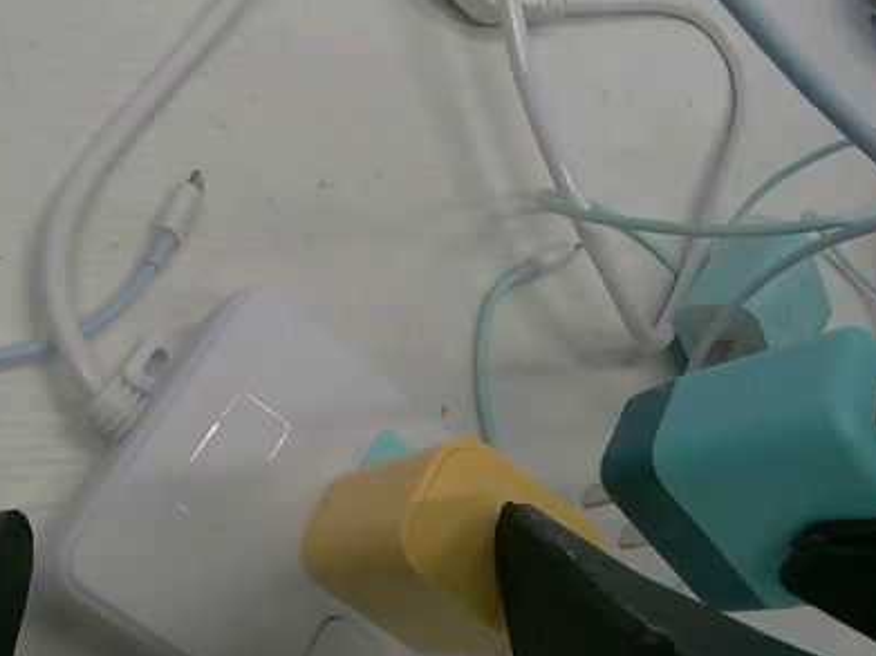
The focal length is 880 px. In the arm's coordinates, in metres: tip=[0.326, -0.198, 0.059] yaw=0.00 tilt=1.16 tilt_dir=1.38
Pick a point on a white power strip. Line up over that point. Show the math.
White power strip: pixel (175, 554)
Where the gripper would land: (215, 541)
Gap right in the image ≈ -0.008 m
Gap up in the image ≈ -0.002 m
Image right, in the arm's axes = (cos(yaw), sin(yaw)) = (cos(0.00), sin(0.00)) = (1.000, 0.000)
Image up, in the arm's axes = (-sin(yaw), cos(yaw)) = (0.000, 1.000)
Move = gap right · image right + gap up · image up = -0.008 · (1.000, 0.000) + (-0.002) · (0.000, 1.000) = (-0.008, -0.002) m
Goal = tip + move = (0.326, -0.198) + (-0.008, -0.002) = (0.318, -0.200) m
Length of the move = √((-0.008)² + (-0.002)²) = 0.008 m
Lined up already (within 0.02 m)? 0.008 < 0.02, so yes
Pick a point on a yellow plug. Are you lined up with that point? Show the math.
Yellow plug: pixel (399, 531)
Where the gripper would land: (215, 541)
Gap right in the image ≈ 0.019 m
Gap up in the image ≈ -0.001 m
Image right, in the arm's axes = (cos(yaw), sin(yaw)) = (cos(0.00), sin(0.00)) = (1.000, 0.000)
Image up, in the arm's axes = (-sin(yaw), cos(yaw)) = (0.000, 1.000)
Move = gap right · image right + gap up · image up = 0.019 · (1.000, 0.000) + (-0.001) · (0.000, 1.000) = (0.019, -0.001) m
Goal = tip + move = (0.326, -0.198) + (0.019, -0.001) = (0.345, -0.199) m
Length of the move = √(0.019² + (-0.001)²) = 0.019 m
Lined up (within 0.02 m)? 0.019 < 0.02, so yes
